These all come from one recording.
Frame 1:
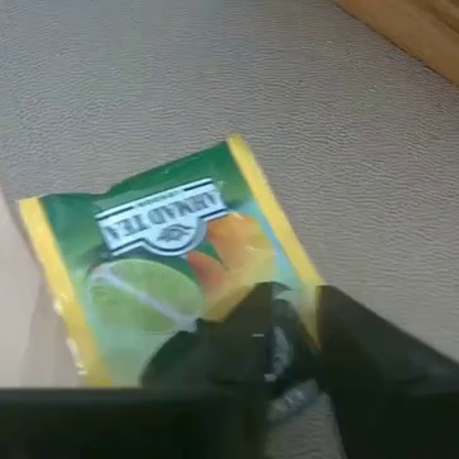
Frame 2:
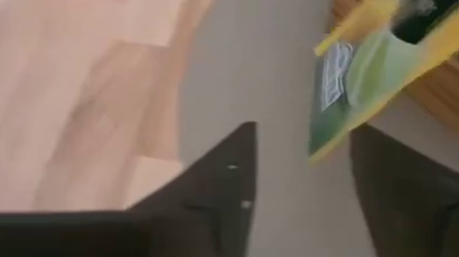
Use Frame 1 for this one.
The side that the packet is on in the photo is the left.
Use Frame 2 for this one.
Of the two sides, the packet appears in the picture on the right.
